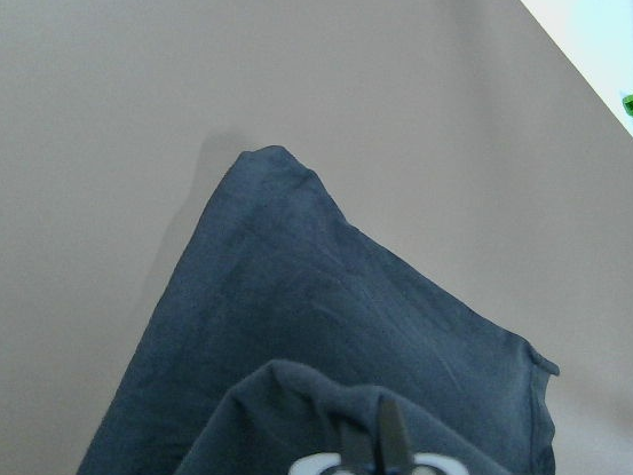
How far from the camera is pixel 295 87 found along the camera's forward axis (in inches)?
14.83

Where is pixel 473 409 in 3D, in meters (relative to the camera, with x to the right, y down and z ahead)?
(0.111, 0.122, 0.376)

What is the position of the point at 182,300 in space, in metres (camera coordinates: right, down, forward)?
(-0.068, 0.032, 0.274)

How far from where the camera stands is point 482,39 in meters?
0.547

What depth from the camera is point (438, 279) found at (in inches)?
16.25

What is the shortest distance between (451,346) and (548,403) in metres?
0.152

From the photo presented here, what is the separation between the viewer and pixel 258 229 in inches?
12.15

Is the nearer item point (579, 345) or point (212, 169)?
point (212, 169)

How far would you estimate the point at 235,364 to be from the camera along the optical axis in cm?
27.6

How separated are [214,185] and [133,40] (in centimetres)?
9.6

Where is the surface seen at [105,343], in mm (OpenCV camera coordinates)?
(-98, 50, 250)

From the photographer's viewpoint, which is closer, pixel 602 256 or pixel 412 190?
pixel 412 190

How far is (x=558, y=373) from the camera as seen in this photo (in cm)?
47.8

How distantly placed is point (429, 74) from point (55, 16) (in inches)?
12.37

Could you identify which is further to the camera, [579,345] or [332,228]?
[579,345]

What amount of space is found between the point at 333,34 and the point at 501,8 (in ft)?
0.893

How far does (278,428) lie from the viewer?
0.167 meters

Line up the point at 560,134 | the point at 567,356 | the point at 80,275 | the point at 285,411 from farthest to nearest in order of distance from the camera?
1. the point at 560,134
2. the point at 567,356
3. the point at 80,275
4. the point at 285,411

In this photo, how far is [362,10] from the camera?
1.463 feet

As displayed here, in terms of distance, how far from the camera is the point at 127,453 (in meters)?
0.237

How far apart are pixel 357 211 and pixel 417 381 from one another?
0.400ft

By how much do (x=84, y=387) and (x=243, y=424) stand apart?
104 mm

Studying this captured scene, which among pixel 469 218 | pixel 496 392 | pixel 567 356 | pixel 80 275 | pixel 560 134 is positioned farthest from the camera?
pixel 560 134
